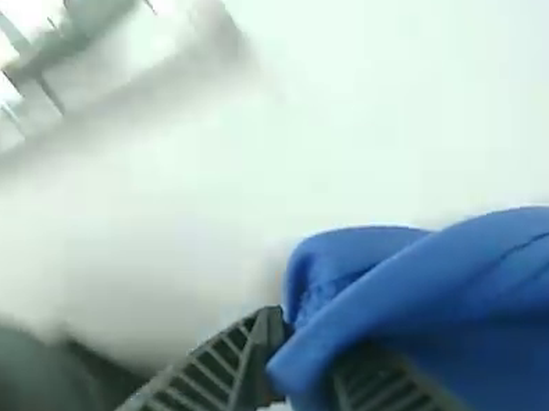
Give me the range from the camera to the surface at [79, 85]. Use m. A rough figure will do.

Roughly 0.68 meters.

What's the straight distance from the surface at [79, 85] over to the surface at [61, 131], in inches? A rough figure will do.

approx 3 inches

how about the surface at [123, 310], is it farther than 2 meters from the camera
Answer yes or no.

No.

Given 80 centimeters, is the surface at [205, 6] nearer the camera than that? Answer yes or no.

Yes.

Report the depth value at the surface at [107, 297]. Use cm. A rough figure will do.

Close to 92 centimeters.

